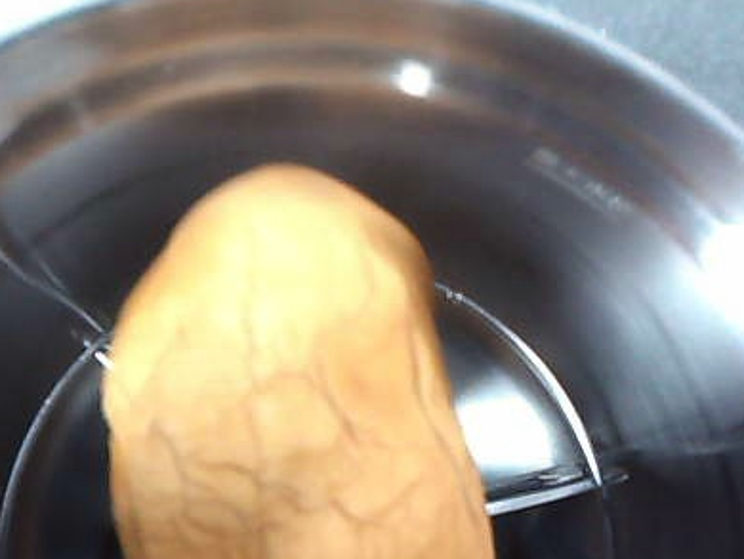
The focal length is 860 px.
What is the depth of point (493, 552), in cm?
10.4
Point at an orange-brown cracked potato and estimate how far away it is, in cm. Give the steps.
Position in the image: (289, 445)
Opposite edges: (118, 536), (469, 452)
Size in the image = √((469 - 118)² + (536 - 452)²) = 361 px
True size ≈ 4.3 cm
Distance from the camera = focal length × true size / size in the image = 860 × 4.3 / 361 = 10.2 cm
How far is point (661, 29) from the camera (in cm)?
26.0
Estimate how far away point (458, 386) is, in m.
0.154
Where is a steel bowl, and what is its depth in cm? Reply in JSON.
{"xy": [680, 371], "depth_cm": 12.4}
